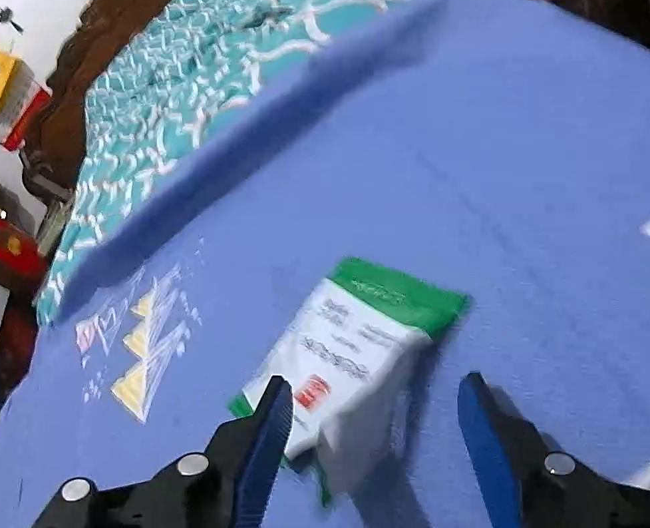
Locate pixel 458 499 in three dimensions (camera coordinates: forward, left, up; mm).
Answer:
(98, -36, -66)

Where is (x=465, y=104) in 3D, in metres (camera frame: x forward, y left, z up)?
(0.201, -0.073, 0.087)

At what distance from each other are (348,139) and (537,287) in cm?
16.9

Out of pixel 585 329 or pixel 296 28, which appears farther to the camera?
pixel 296 28

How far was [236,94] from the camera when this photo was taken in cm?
44.2

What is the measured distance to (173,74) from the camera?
1.172 meters

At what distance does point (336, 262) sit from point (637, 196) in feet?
0.429

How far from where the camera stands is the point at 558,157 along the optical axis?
0.473ft

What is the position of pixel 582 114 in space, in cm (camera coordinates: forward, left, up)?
(14.8, -11.1, 6.9)

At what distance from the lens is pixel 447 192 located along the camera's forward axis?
6.75 inches

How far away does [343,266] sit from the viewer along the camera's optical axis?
6.80 inches

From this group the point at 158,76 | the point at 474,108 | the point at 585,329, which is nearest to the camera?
the point at 585,329

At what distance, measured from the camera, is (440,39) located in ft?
0.854

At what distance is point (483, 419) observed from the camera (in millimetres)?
87

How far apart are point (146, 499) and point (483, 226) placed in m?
0.141

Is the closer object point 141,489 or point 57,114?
point 141,489

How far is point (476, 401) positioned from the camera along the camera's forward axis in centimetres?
9.3

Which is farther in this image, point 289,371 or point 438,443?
point 289,371

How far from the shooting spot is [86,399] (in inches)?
11.79

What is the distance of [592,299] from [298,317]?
4.84 inches

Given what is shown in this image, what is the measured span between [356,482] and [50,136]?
2256 millimetres

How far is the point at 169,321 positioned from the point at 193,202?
137mm

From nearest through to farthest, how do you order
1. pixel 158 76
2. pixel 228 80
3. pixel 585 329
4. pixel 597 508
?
pixel 597 508, pixel 585 329, pixel 228 80, pixel 158 76
